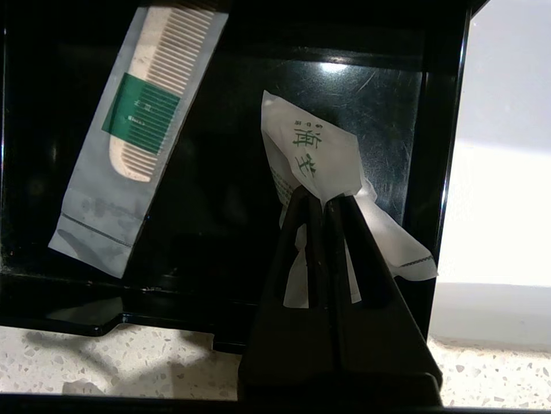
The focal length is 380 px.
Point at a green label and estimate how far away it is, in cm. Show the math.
Position in the image: (143, 105)
Edge pixels: (129, 142), (153, 84)
Apparent size = sqrt((153 - 129)^2 + (142 - 84)^2) = 63 px
Real size: about 2.8 cm
Depth = focal length * real size / apparent size = 380 * 2.8 / 63 = 16.9 cm
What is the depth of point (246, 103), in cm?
17.2
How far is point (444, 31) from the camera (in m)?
0.15
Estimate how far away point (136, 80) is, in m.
0.17
